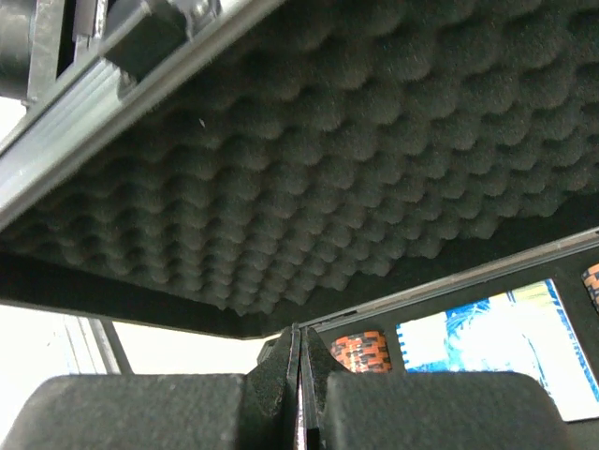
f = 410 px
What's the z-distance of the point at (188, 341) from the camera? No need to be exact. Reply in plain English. Looks like 45 cm.
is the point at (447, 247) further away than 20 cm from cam yes
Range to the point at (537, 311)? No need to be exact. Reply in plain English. Roughly 20 cm from the viewpoint.
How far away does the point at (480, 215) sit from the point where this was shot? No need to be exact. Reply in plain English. Roughly 23 cm.
